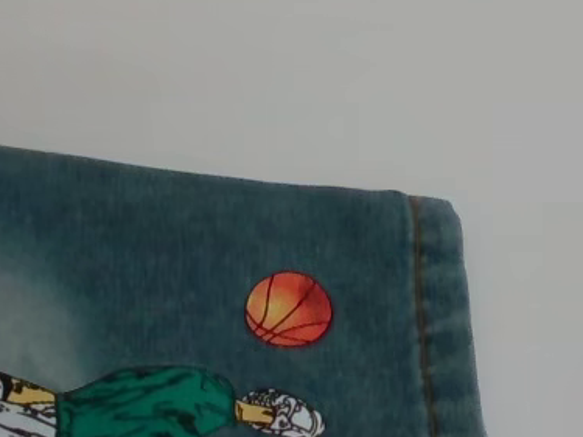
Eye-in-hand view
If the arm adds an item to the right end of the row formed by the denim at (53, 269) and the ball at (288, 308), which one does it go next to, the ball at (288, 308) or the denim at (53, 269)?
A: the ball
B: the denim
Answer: A
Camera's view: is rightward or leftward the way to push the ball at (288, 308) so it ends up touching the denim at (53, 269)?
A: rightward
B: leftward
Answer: B
